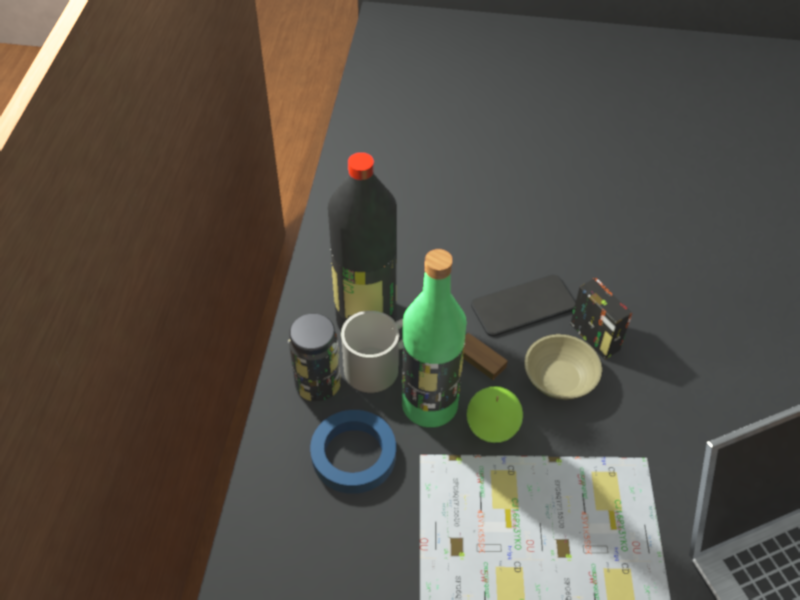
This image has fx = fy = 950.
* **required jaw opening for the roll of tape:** 0.1 m
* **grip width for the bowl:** 0.1 m
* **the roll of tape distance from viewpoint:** 1.2 m
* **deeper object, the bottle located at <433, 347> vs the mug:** The mug
